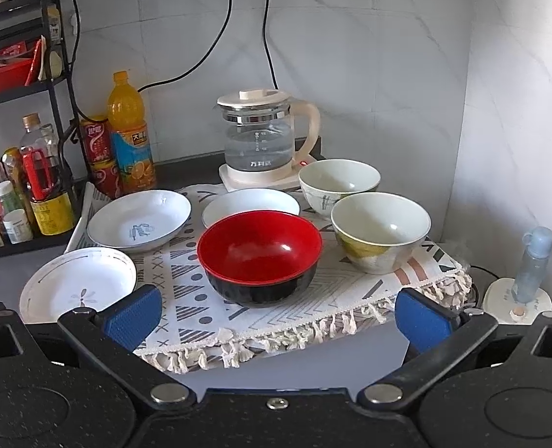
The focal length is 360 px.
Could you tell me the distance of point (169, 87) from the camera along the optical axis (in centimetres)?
75.4

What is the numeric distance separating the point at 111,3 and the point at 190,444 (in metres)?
0.83

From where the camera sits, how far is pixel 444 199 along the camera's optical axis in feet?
3.98

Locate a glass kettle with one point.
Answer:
(263, 144)

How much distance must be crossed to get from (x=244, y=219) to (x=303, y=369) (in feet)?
0.83

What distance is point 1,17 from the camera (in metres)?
0.48

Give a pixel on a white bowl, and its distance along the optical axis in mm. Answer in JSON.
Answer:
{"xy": [339, 181], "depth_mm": 715}

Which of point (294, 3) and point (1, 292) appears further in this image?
point (294, 3)

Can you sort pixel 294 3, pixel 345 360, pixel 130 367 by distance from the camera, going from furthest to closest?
pixel 294 3
pixel 345 360
pixel 130 367

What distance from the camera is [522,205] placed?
0.90 m

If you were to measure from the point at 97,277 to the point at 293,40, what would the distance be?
66.9 centimetres

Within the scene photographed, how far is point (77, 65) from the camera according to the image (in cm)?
65.6

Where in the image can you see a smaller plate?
(251, 206)

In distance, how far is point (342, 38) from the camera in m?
0.82

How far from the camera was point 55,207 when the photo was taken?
594mm

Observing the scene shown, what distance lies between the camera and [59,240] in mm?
623

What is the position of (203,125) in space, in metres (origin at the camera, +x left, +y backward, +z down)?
(0.174, -0.826, -0.234)

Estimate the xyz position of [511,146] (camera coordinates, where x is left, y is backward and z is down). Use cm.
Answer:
(-70.1, -89.3, -22.2)

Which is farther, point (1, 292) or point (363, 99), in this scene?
point (363, 99)

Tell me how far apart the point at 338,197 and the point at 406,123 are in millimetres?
557

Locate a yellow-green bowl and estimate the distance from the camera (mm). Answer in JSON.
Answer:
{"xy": [381, 231], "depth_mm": 581}

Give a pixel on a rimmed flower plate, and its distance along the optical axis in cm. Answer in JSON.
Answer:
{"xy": [79, 284], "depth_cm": 51.6}

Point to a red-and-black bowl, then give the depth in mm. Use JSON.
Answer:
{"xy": [260, 258], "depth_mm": 538}
